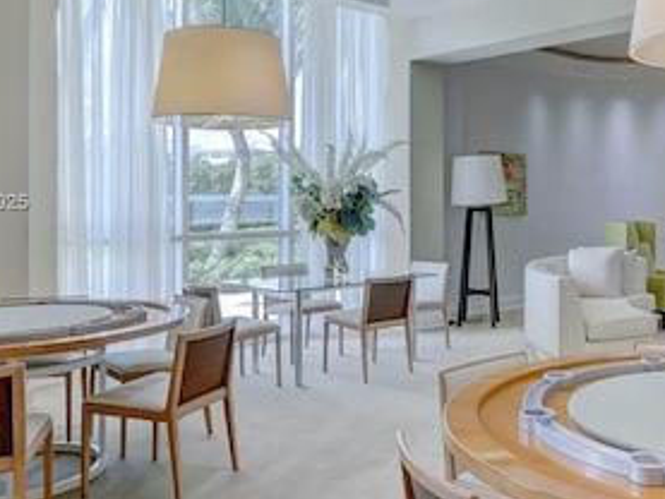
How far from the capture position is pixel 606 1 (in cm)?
502

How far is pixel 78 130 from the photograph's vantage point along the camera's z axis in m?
5.74

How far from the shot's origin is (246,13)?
658 cm

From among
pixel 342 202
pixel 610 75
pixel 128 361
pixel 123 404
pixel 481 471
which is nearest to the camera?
pixel 481 471

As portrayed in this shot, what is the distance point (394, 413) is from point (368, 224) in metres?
1.42

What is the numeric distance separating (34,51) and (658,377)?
192 inches

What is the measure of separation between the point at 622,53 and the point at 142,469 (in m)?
7.01

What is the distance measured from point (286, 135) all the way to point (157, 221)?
130 cm

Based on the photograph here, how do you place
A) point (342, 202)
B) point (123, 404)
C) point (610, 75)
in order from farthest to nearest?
point (610, 75) → point (342, 202) → point (123, 404)

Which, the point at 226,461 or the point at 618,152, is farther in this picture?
the point at 618,152

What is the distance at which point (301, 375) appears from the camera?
5.42m

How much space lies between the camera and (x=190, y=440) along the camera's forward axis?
14.0 ft

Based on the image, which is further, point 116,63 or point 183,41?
point 116,63

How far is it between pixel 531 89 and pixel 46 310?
6026 mm

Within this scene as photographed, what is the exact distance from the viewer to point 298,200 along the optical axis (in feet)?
17.9

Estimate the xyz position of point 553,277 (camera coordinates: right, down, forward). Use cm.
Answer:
(146, 19, 487)

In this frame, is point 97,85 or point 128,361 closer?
point 128,361

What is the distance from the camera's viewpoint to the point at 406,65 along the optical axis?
22.5 feet

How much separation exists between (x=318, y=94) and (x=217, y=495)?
424cm

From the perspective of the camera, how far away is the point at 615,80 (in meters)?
8.88

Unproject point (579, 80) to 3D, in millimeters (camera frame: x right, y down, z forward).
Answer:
(2951, -2030, 8659)

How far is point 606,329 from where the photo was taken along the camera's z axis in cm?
495

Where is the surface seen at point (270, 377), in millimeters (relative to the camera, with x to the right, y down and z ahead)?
(-393, 884, 5577)
